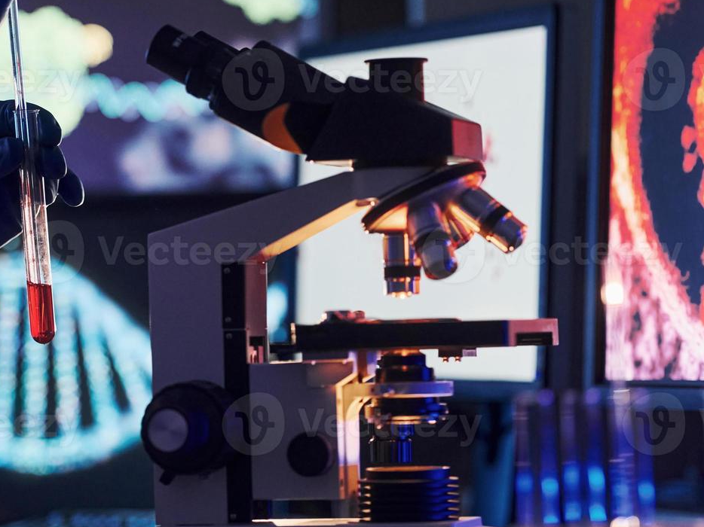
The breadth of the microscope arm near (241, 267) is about 0.070 m.
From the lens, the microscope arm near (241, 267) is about 0.943 m away.
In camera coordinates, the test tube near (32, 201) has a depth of 0.994 m.
